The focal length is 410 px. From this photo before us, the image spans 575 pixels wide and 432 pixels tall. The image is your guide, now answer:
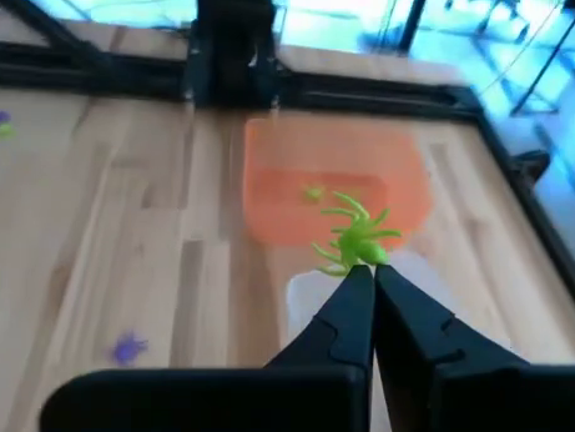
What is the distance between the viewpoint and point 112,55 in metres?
0.572

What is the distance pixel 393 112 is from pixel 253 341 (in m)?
0.393

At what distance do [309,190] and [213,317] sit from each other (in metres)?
0.181

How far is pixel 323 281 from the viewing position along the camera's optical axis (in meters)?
0.330

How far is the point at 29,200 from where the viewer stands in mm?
418

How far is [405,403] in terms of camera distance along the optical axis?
71 millimetres

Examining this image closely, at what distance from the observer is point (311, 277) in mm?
319

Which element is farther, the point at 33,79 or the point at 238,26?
the point at 33,79

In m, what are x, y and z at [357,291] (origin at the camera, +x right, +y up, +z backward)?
(0.015, -0.016, -0.086)

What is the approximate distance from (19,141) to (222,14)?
25.7 centimetres

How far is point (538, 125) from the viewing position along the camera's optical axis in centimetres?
218.5

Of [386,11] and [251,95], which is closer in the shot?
[251,95]

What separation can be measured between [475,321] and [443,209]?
147 mm

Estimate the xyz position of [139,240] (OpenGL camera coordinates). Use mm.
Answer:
(-138, -23, -401)

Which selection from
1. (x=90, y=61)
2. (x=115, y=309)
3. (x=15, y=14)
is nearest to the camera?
(x=115, y=309)

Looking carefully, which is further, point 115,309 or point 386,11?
point 386,11

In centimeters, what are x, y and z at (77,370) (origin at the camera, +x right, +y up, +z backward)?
(-15.5, -11.5, -32.2)

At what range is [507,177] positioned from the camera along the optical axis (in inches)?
20.37

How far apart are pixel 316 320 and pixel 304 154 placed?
0.409 m

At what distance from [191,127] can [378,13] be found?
9.058ft

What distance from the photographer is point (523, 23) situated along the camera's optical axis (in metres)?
3.042

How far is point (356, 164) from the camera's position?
485 millimetres

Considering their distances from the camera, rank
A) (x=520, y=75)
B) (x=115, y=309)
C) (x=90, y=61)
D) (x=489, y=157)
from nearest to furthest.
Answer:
(x=115, y=309) → (x=90, y=61) → (x=489, y=157) → (x=520, y=75)
